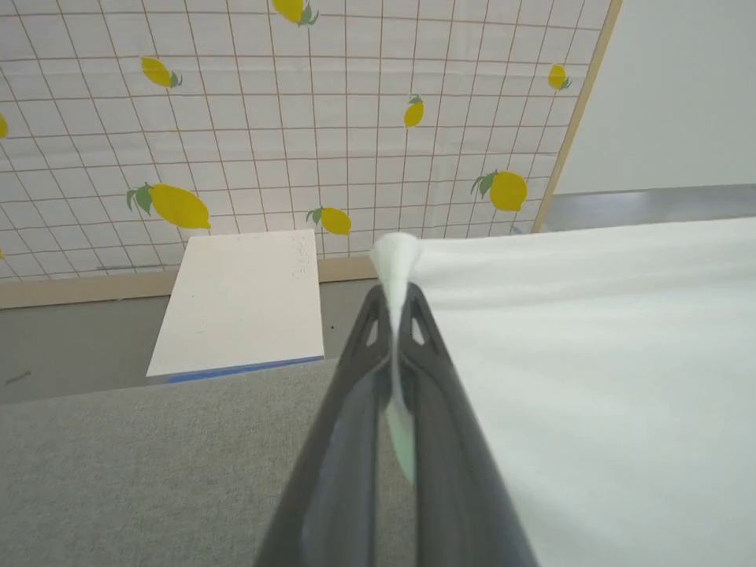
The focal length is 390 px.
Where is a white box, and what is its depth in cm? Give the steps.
Pixel: (242, 302)
Edges: (166, 310), (319, 299)
Size in the image = sqrt((319 - 166)^2 + (310 - 299)^2) = 153 px
Physical size ≈ 22.8 cm
Distance = focal length * physical size / size in the image = 390 * 22.8 / 153 = 58.1 cm
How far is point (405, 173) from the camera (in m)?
0.692
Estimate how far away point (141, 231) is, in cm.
67.3
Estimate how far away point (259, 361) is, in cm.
51.4
